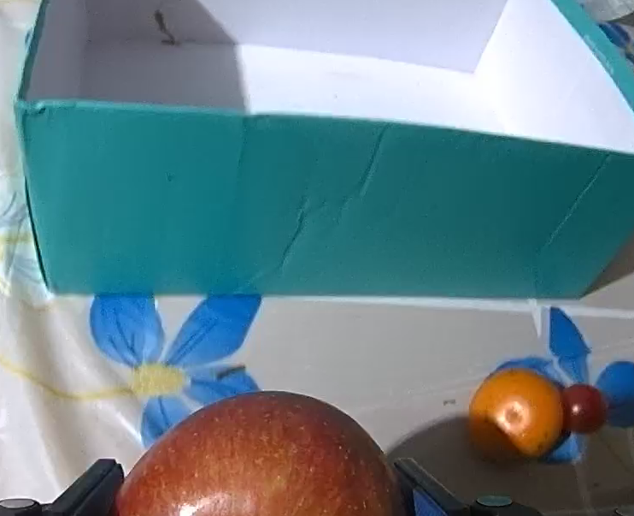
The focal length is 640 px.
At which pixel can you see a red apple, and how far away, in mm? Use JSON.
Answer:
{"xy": [260, 480], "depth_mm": 101}

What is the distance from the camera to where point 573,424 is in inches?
10.99

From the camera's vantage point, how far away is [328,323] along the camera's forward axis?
0.295m

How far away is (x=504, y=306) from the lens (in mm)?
327

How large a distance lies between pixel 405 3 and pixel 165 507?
0.383m

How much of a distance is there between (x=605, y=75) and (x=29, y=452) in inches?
13.49

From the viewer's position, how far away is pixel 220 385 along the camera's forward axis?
0.864 feet

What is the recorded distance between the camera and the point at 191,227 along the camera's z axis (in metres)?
0.248

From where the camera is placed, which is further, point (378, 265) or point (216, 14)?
point (216, 14)

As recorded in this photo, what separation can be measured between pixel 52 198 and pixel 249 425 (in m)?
0.150

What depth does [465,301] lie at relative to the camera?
322mm

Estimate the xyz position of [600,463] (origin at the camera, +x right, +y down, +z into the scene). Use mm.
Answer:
(142, 97, 283)

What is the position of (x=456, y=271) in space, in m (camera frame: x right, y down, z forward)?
(0.066, 0.006, 0.300)

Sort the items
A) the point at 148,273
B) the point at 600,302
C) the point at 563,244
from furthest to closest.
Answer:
1. the point at 600,302
2. the point at 563,244
3. the point at 148,273

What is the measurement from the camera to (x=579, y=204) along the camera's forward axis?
10.70 inches

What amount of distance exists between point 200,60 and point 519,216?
0.758ft

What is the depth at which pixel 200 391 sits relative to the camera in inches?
10.22

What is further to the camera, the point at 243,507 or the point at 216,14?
the point at 216,14

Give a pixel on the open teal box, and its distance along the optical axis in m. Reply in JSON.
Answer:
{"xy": [294, 198], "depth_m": 0.243}
